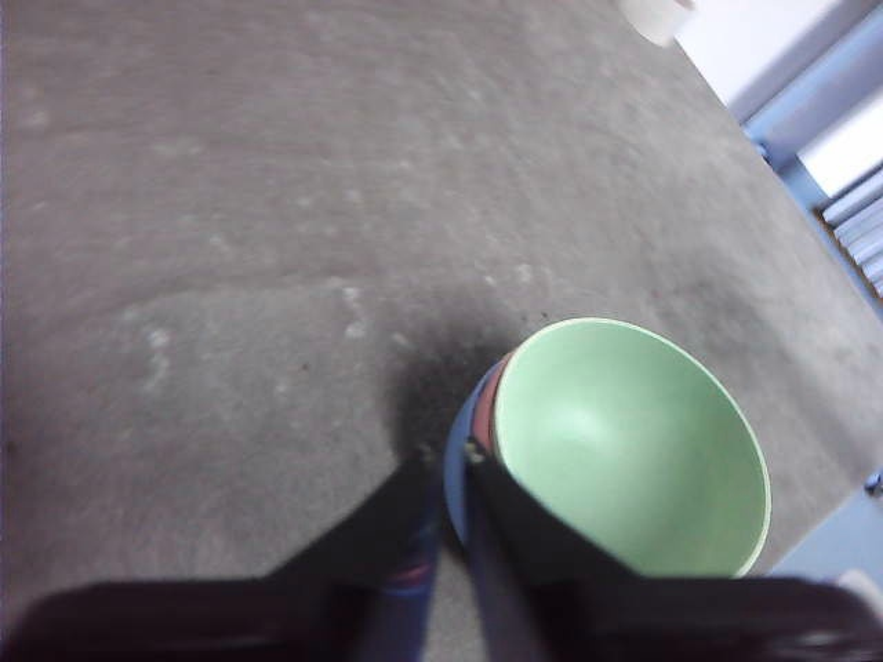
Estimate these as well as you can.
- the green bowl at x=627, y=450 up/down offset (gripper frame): Down: 5.4in.
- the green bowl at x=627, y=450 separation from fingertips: 11.4in.
